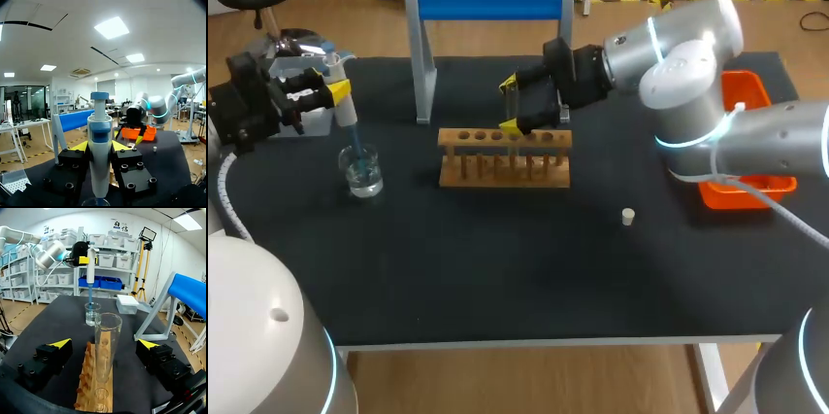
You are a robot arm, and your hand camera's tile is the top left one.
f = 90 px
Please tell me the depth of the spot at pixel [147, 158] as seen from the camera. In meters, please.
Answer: 0.38 m
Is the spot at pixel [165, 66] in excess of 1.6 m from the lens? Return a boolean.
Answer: true
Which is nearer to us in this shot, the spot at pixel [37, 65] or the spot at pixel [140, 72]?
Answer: the spot at pixel [37, 65]
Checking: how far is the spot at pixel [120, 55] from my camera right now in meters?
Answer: 2.87 m
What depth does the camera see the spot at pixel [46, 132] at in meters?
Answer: 2.89 m
